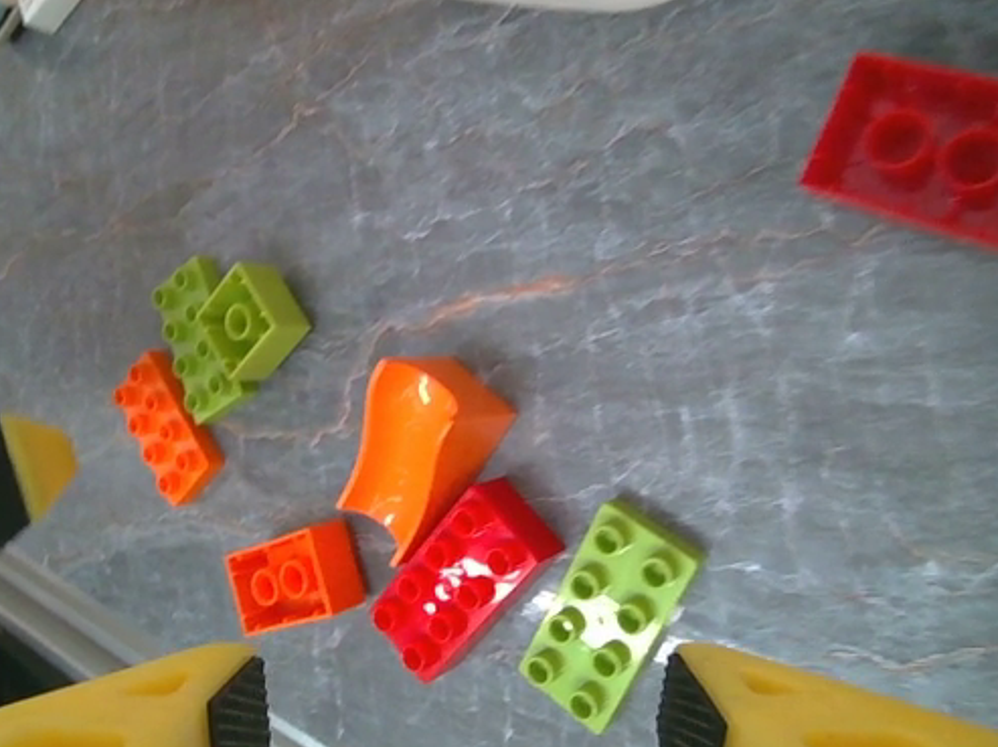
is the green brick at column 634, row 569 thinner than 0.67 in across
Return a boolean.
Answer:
false
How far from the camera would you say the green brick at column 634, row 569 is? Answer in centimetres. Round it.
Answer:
22
